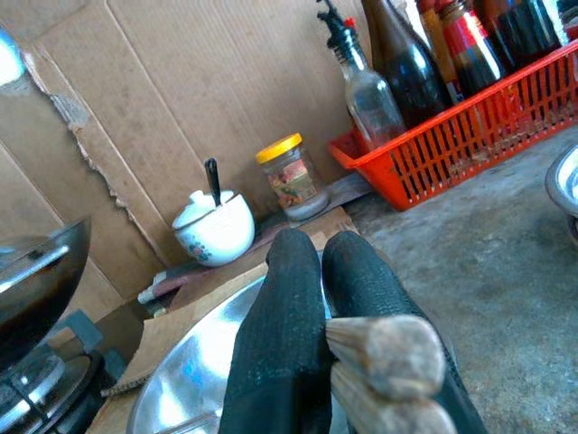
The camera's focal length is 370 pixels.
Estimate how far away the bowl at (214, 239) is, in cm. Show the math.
True size ≈ 10.2 cm
Edge pixels: (189, 254), (252, 217)
Size in pixels = √((252 − 189)² + (254 − 217)²) = 73 px
Distance = focal length × true size / size in pixels = 370 × 10.2 / 73 = 51.7 cm
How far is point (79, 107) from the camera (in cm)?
56.3
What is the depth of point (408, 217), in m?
0.372
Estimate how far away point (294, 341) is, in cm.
6.3
